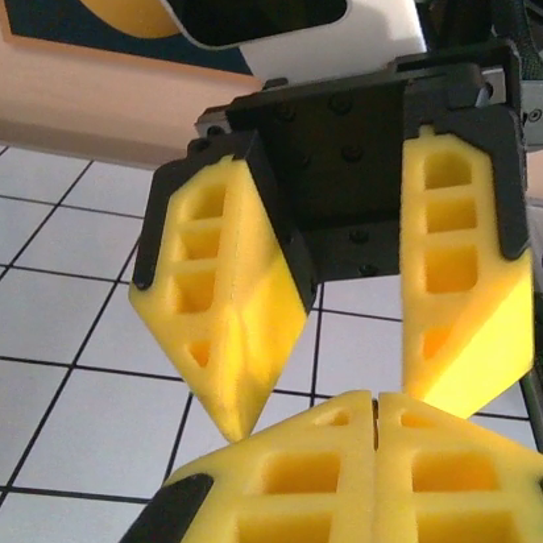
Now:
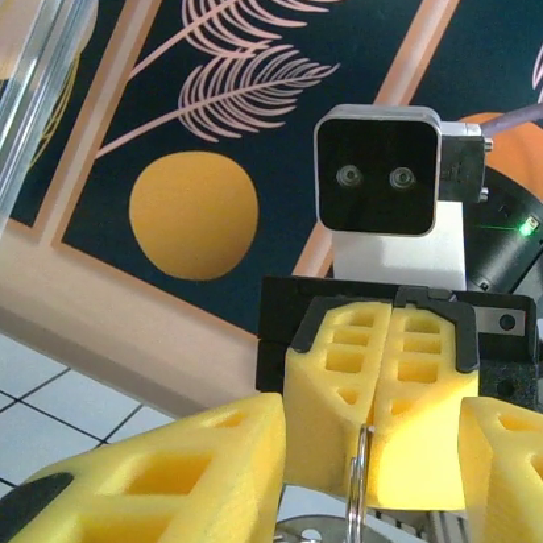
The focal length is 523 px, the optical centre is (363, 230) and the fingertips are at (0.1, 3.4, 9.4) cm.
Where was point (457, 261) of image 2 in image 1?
[407, 9]
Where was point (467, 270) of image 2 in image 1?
out of view
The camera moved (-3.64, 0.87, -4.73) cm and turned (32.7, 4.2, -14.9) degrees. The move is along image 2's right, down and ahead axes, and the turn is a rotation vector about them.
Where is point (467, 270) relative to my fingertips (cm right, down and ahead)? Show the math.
Match in image 1: out of view, so can't triangulate
Depth ≈ 25.0 cm
Right of the camera = (x − centre x) × depth / focal length = (467 − 363) × 25.0 / 523 = 5.0 cm
Down from the camera = (y − centre y) × depth / focal length = (270 − 230) × 25.0 / 523 = 1.9 cm
From the fingertips = (right, down, depth) − fingertips = (5.0, 1.9, 25.0) − (0.1, 3.4, 9.4) = (4.9, -1.5, 15.6) cm
Between the fingers? no
